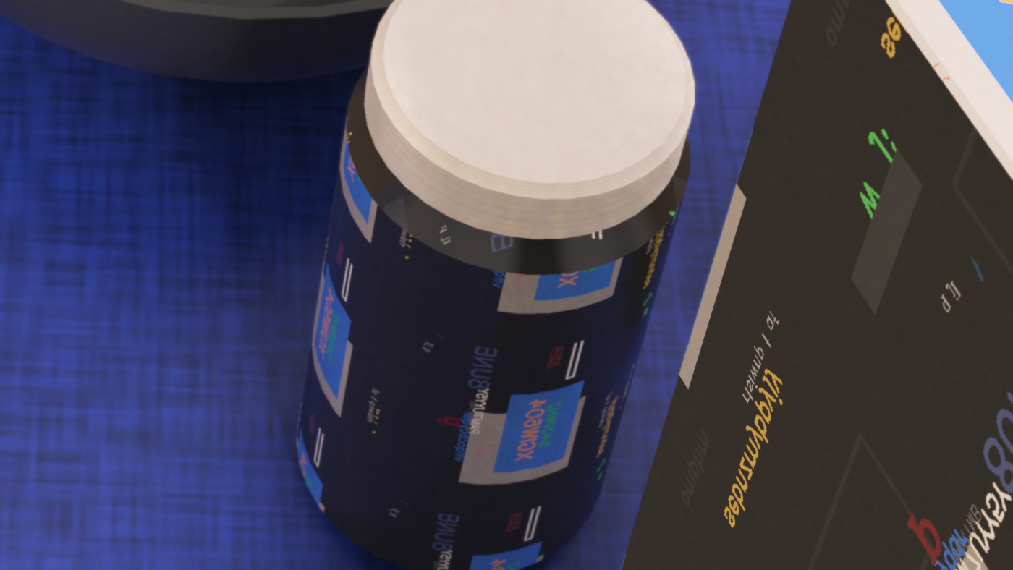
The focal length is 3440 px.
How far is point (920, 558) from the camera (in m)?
0.42
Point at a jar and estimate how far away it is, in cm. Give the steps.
Location: (491, 273)
Opposite edges: (324, 252), (652, 304)
Apparent span = √((652 - 324)² + (304 - 252)²) = 332 px
Physical span ≈ 6.2 cm
Distance from the camera = focal length · physical span / apparent span = 3440 · 6.2 / 332 = 64.2 cm
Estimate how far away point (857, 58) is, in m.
0.41
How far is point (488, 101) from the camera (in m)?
0.61
